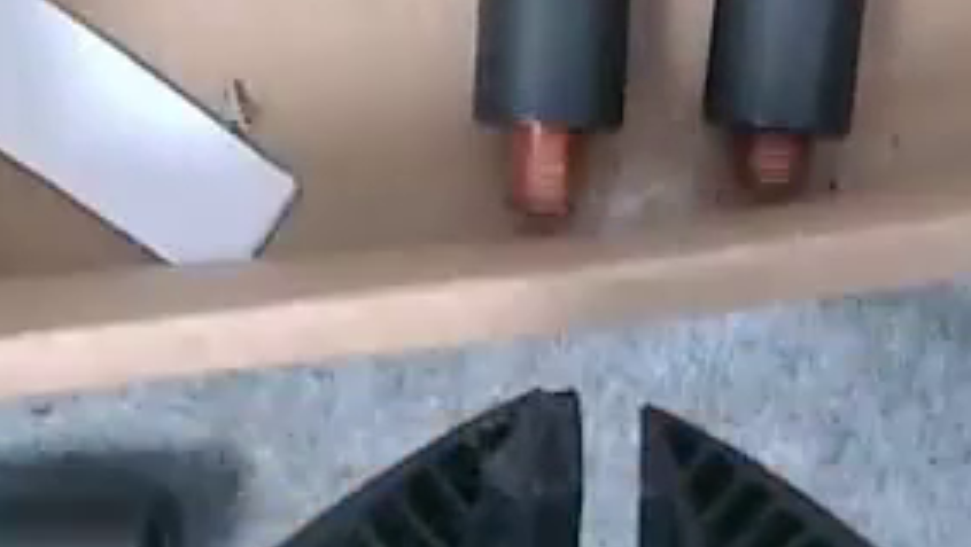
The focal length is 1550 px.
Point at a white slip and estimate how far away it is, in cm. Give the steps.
Pixel: (84, 104)
Endpoints: (46, 183), (133, 54)
Apparent size = sqrt((133 - 46)**2 + (183 - 54)**2) = 156 px
Actual size ~ 1.9 cm
Distance from the camera = focal length * actual size / apparent size = 1550 * 1.9 / 156 = 18.9 cm
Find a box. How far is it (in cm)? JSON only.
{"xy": [607, 287], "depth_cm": 12.9}
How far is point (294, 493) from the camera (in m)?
0.20
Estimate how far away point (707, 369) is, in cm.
19.8
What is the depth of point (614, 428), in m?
0.20
